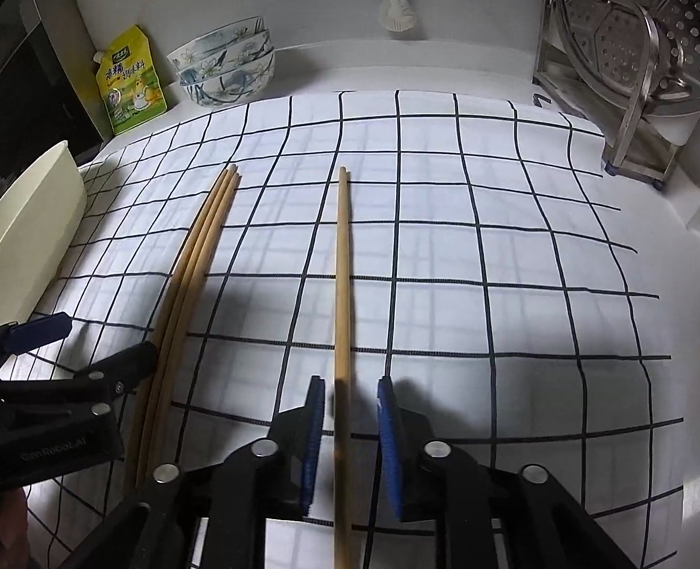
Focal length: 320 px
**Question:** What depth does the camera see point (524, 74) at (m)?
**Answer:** Roughly 0.320 m from the viewpoint.

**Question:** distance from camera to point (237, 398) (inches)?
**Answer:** I'd estimate 5.3 in.

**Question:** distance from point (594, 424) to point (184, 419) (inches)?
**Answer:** ~7.7 in

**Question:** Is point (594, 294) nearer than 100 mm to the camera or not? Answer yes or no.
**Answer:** No

